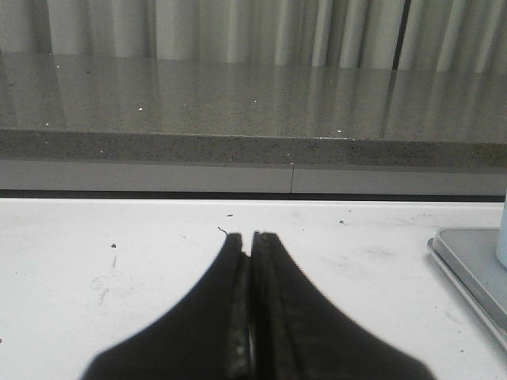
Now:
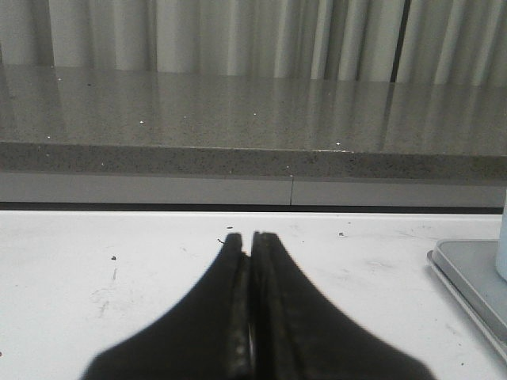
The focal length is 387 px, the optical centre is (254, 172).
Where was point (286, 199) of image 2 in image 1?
[286, 187]
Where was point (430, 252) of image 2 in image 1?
[431, 240]
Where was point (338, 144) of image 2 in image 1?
[339, 131]
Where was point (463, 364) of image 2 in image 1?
[462, 351]
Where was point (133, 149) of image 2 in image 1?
[132, 136]
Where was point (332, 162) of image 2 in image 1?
[333, 150]
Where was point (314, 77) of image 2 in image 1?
[315, 65]
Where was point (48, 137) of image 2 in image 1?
[47, 124]
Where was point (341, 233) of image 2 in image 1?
[341, 221]
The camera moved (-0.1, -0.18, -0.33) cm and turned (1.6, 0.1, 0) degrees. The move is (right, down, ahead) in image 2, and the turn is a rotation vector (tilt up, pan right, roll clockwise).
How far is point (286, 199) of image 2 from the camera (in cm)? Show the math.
Match in image 1: (286, 187)
Lens distortion: small
With the camera's turn undone = (286, 187) rotated by (-1.6, -0.1, 0) degrees = (285, 198)
Shift in x = 285 - 286 = -1 px, too small to triangulate
Depth by eye ~ 56.2 cm
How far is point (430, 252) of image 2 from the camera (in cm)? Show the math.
Match in image 1: (431, 240)
Lens distortion: small
With the camera's turn undone = (431, 240) rotated by (-1.6, -0.1, 0) degrees = (431, 251)
Shift in x = 431 - 430 = 1 px, too small to triangulate
Depth by eye ~ 43.8 cm
